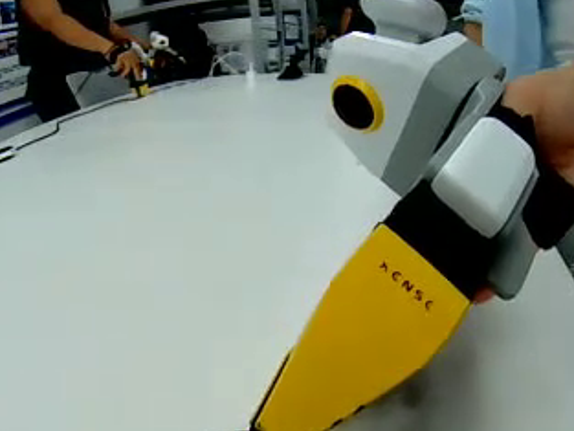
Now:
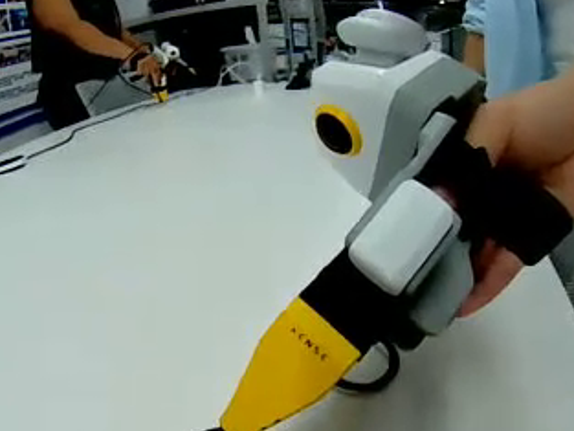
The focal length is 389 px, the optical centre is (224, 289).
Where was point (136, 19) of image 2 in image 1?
[127, 11]
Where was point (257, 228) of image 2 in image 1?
[256, 214]
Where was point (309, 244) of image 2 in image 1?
[310, 231]
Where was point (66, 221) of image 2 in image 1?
[57, 210]
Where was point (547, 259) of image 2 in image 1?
[556, 246]
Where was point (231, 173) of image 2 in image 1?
[227, 160]
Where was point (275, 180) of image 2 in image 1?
[273, 167]
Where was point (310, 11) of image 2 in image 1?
[302, 4]
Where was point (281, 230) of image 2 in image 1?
[281, 216]
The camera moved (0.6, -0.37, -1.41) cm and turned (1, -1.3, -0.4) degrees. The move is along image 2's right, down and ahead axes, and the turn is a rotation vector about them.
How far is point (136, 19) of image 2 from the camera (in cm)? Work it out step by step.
Match in image 1: (127, 11)
Lens distortion: too large to triangulate
Depth ≈ 210.1 cm
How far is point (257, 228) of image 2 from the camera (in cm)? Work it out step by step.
Match in image 1: (256, 214)
Lens distortion: small
Without the rotation = (256, 214) rotated by (-1, 1.3, 0.4) degrees = (265, 221)
Parallax in x = 265 - 257 = 8 px, too small to triangulate
Depth ≈ 34.4 cm
